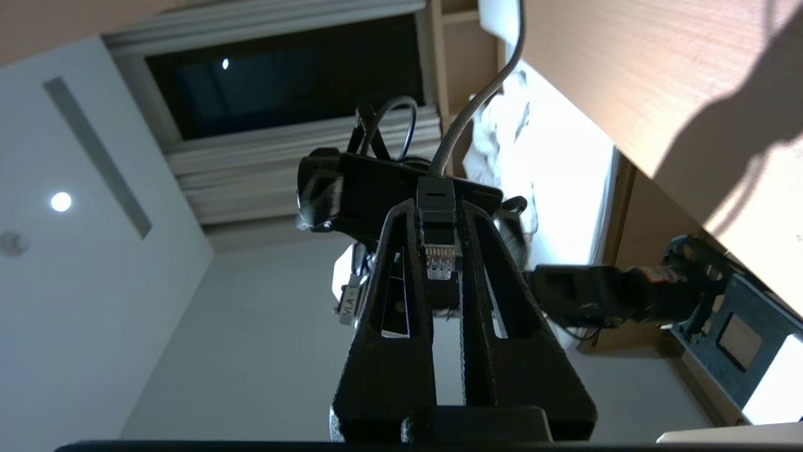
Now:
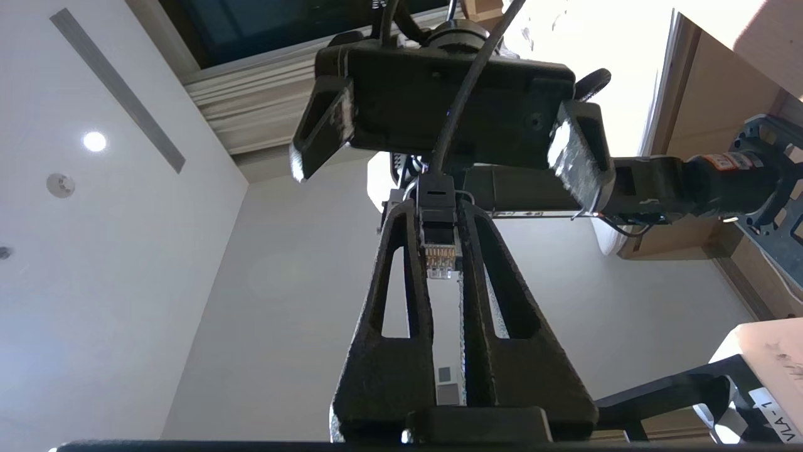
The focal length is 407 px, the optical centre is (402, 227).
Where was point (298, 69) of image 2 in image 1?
[279, 150]
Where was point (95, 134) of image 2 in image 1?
[62, 194]
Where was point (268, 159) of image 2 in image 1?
[238, 231]
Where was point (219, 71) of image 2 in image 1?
[201, 145]
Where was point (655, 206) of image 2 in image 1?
[596, 310]
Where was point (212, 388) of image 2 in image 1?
out of view
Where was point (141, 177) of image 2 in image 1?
[103, 241]
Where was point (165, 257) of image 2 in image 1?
[112, 326]
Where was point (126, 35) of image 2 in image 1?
[115, 104]
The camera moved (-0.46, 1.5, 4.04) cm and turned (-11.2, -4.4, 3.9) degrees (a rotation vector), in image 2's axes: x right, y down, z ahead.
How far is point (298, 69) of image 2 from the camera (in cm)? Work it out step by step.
Match in image 1: (279, 150)
Lens distortion: small
Corrected for the turn = (279, 150) rotated by (11.2, 4.4, -3.9) degrees = (299, 74)
Shift in y = 74 - 69 = 5 px, too small to triangulate
Estimated depth ≈ 262.7 cm
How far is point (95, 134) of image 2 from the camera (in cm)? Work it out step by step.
Match in image 1: (62, 194)
Lens distortion: small
Corrected for the turn = (62, 194) rotated by (11.2, 4.4, -3.9) degrees = (99, 138)
Shift in x = 99 - 95 = 4 px, too small to triangulate
Estimated depth ≈ 195.9 cm
